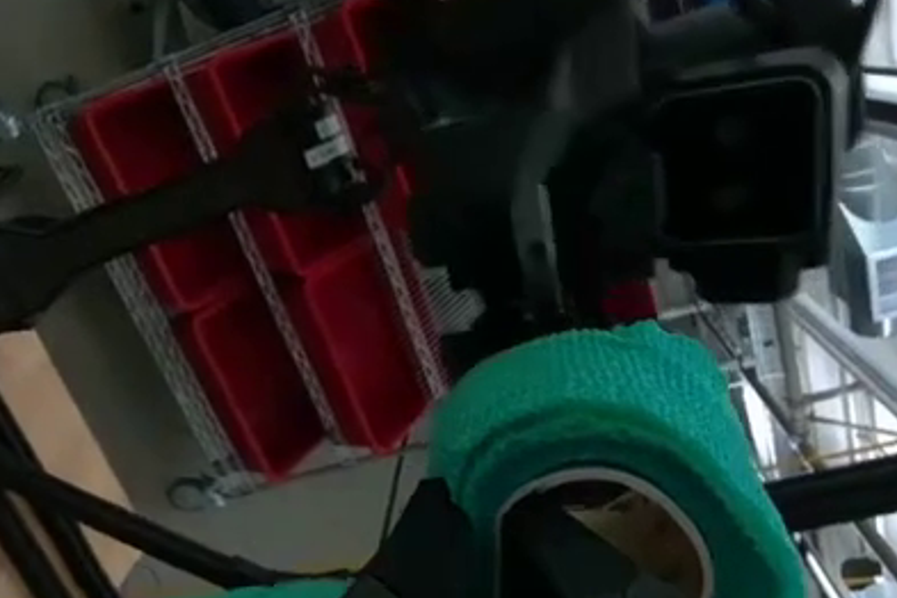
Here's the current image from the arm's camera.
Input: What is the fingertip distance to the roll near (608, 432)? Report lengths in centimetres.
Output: 2.5 cm
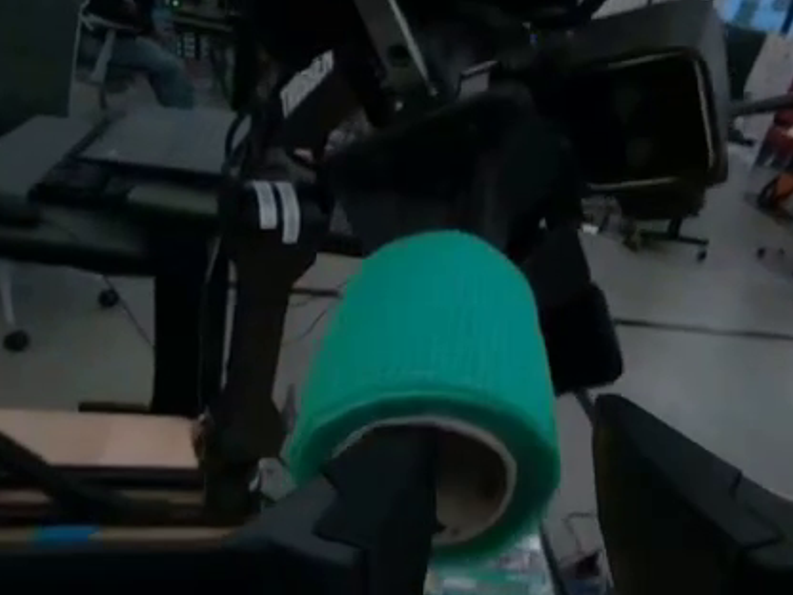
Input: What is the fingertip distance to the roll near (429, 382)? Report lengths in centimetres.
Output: 2.3 cm
